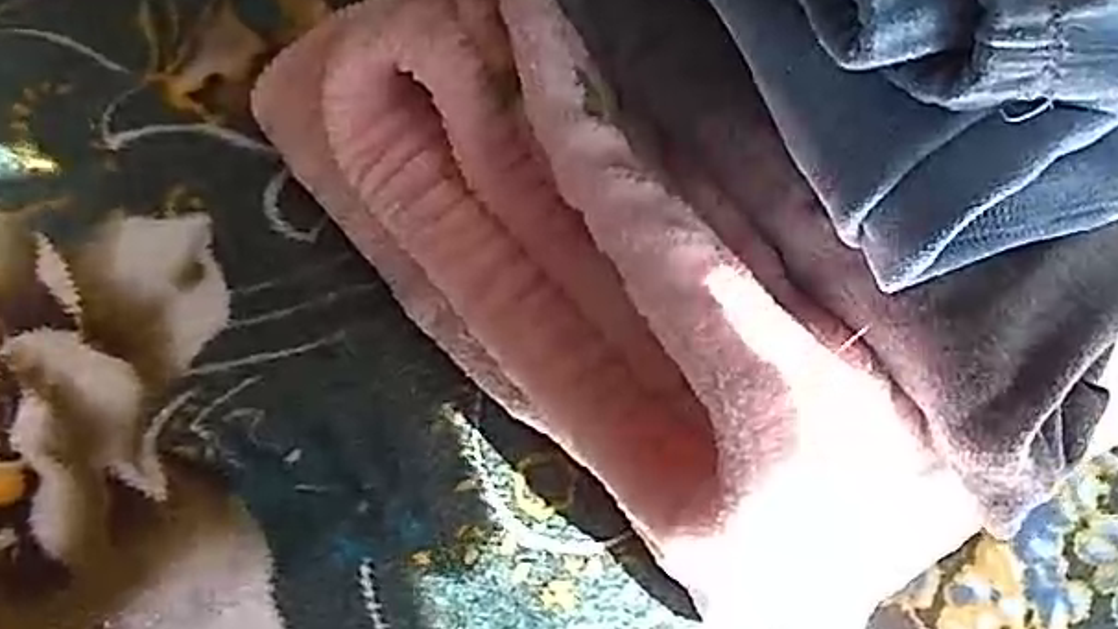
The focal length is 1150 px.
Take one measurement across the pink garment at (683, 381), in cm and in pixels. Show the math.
Actual span ≈ 19.8 cm
Endpoints: (350, 9), (878, 598)
Apparent span = √((878 - 350)² + (598 - 9)²) = 791 px
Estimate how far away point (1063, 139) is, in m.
0.21
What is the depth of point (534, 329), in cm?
24.3
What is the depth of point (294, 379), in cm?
27.3
